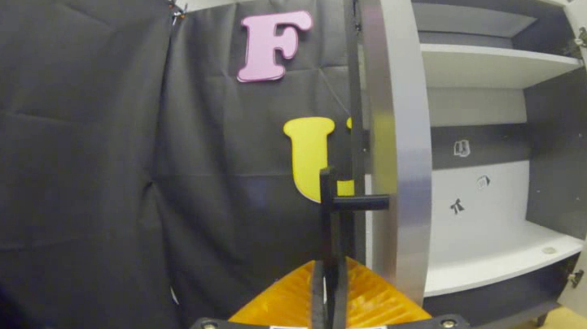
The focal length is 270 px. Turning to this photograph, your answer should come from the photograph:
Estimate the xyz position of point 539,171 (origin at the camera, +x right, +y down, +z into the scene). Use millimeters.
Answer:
(682, 55, 491)

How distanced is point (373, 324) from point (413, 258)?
0.040 meters

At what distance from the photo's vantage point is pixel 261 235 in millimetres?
931

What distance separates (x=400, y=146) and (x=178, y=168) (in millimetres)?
963

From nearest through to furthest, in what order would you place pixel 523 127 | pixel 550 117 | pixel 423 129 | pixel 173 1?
pixel 423 129 < pixel 550 117 < pixel 523 127 < pixel 173 1

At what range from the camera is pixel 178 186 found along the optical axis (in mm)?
936

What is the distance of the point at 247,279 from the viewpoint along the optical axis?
965 mm

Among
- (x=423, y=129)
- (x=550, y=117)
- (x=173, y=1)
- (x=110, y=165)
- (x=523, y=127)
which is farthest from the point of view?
(x=173, y=1)

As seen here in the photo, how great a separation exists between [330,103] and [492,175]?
1.939ft

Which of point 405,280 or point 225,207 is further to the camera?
point 225,207

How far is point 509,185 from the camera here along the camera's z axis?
1.854 ft

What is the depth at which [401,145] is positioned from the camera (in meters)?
0.098

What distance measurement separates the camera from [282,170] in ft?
2.956

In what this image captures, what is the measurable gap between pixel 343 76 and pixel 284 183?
0.476m

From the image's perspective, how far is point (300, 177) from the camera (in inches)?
34.87

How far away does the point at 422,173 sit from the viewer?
97 millimetres

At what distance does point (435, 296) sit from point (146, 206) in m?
0.943

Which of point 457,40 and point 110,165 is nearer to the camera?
point 457,40

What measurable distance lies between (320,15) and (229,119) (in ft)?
1.918

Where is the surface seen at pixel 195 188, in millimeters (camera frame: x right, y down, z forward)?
(-369, 111, 935)

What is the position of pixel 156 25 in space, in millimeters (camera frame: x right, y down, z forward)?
(-616, -635, 852)

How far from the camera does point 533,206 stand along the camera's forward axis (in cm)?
51.8

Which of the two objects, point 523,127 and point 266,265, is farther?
point 266,265
